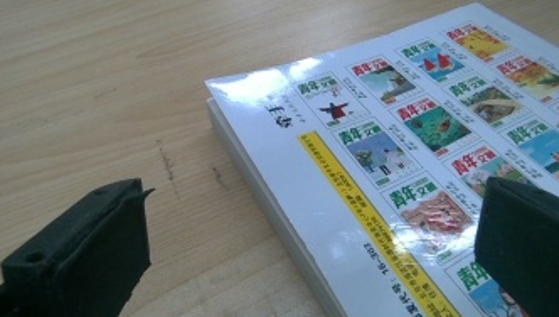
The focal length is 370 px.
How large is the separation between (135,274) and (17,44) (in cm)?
25.6

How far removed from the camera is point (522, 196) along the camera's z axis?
8.3cm

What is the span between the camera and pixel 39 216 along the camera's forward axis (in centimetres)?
16.8

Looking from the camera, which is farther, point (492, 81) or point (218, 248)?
point (492, 81)

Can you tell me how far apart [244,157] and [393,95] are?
0.081 meters

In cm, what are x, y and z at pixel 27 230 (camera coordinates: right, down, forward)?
(-11.6, 3.3, 16.4)

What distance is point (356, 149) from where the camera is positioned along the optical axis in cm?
16.0

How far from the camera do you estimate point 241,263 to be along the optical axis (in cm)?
15.0

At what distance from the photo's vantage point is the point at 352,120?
17.0cm

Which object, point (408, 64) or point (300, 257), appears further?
point (408, 64)

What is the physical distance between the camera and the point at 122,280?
0.256ft

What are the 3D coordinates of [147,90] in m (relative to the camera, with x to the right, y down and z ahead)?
(-0.080, -0.041, 0.221)

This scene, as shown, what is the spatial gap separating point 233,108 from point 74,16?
7.65 inches

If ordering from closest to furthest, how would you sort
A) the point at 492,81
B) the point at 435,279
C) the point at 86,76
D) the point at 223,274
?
the point at 435,279
the point at 223,274
the point at 492,81
the point at 86,76

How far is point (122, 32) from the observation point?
26.2 centimetres

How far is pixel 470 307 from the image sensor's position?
0.390ft

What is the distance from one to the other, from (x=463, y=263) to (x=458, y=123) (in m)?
0.070

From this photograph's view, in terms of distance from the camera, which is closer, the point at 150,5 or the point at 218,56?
the point at 218,56

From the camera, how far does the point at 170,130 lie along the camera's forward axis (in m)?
0.199

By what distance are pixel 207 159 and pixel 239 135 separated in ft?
0.114

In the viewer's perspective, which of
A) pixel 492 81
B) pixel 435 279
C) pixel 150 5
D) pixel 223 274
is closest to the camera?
pixel 435 279

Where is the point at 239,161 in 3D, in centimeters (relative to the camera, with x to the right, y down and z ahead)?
(-1.8, 0.1, 16.8)

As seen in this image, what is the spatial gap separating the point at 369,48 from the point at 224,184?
0.111 meters
